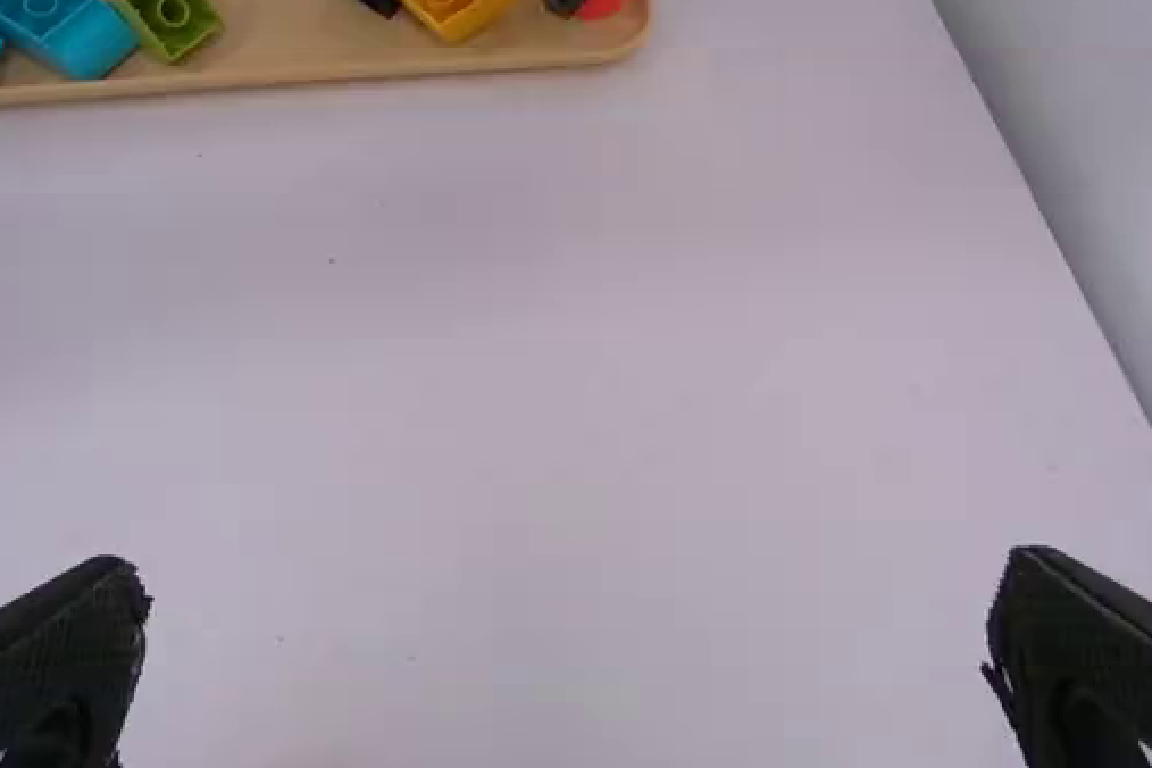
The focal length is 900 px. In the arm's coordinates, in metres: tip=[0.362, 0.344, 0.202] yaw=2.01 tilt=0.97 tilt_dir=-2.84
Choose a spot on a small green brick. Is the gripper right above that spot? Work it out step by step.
Small green brick: pixel (173, 14)
Going straight down, the gripper lands at: (443, 717)
Offset right in the image ≈ -0.136 m
Offset up in the image ≈ 0.276 m
Image right, in the arm's axes = (cos(yaw), sin(yaw)) = (cos(2.01), sin(2.01)) = (-0.425, 0.905)
Image up, in the arm's axes = (-sin(yaw), cos(yaw)) = (-0.905, -0.425)
Move = offset right · image right + offset up · image up = -0.136 · (-0.425, 0.905) + 0.276 · (-0.905, -0.425) = (-0.192, -0.240) m
Target = tip + move = (0.362, 0.344) + (-0.192, -0.240) = (0.170, 0.104) m
Length of the move = √((-0.192)² + (-0.240)²) = 0.307 m
Lined up (within 0.02 m)? 0.307 ≥ 0.02, so no
